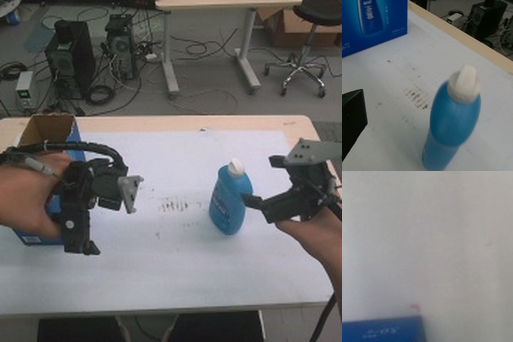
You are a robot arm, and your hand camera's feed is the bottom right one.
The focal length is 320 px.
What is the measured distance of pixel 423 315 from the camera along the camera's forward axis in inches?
13.34

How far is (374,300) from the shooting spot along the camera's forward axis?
34.1 centimetres

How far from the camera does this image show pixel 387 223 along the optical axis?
31.5 cm

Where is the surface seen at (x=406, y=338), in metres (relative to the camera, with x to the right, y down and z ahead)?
(-0.019, 0.075, 0.297)

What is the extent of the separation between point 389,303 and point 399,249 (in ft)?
0.199

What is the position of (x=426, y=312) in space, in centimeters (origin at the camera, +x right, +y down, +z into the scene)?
(0.0, 5.9, 33.8)

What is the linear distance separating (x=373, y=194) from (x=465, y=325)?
0.165m

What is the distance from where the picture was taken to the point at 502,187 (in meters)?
0.289

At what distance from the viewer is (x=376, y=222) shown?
1.036ft

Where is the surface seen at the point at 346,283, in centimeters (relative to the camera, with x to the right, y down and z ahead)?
(-8.4, 2.8, 34.0)

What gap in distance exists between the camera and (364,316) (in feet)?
1.144

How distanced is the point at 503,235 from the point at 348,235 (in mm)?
155

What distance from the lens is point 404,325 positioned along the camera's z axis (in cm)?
32.1

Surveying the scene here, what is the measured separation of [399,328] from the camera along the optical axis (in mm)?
319

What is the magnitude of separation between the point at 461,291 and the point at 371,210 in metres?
0.122

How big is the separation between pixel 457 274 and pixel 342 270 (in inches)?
4.69

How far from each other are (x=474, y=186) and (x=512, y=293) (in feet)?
0.379

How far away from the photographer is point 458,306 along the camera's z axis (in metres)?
0.331
